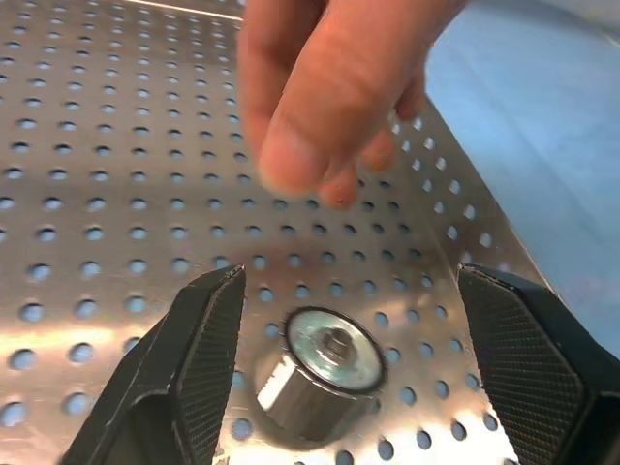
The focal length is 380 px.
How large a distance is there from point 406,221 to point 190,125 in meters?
0.126

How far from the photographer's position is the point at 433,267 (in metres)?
0.192

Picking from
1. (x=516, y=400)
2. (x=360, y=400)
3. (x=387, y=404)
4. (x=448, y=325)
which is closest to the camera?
(x=516, y=400)

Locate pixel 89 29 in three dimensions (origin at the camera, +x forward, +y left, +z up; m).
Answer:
(0.229, 0.131, 0.122)

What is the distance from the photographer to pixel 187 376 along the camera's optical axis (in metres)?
0.063

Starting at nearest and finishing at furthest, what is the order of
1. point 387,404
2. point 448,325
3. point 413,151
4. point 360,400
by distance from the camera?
point 360,400, point 387,404, point 448,325, point 413,151

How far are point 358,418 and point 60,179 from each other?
15.2cm

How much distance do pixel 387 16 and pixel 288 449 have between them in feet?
0.405

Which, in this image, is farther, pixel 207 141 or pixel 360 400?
pixel 207 141

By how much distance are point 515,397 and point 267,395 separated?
0.073m

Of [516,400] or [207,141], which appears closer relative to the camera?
[516,400]

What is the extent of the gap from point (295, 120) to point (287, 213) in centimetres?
10.3

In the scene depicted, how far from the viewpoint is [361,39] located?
0.077 metres

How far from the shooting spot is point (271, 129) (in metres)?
0.091

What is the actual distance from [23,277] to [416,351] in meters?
0.150

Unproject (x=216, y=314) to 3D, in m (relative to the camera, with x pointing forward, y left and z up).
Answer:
(0.078, 0.018, -0.017)

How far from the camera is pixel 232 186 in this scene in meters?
0.186

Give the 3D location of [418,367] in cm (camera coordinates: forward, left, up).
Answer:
(15.5, -4.5, -5.5)

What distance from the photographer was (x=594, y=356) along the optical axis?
0.064 m

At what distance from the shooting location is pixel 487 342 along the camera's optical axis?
8.6 centimetres

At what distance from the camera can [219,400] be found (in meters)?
0.077

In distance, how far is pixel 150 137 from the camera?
0.625 ft

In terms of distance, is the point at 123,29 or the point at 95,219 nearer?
the point at 95,219
